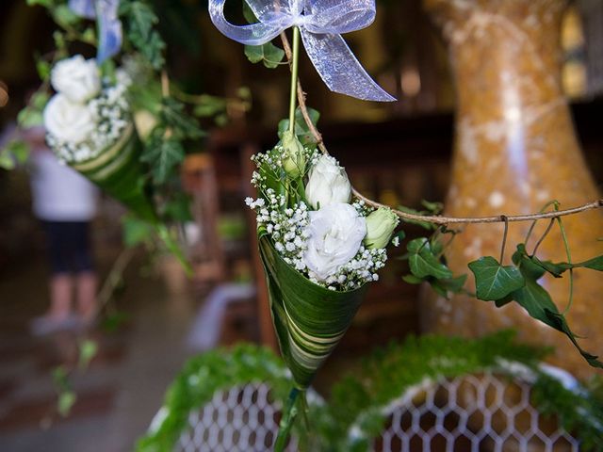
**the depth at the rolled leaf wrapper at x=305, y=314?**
71.8 cm

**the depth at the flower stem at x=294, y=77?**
72.5 cm

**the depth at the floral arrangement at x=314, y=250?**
68.8 cm

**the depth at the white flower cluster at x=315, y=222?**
68.4 cm

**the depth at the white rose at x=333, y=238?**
67.8 cm

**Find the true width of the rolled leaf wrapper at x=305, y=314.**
8.3 cm

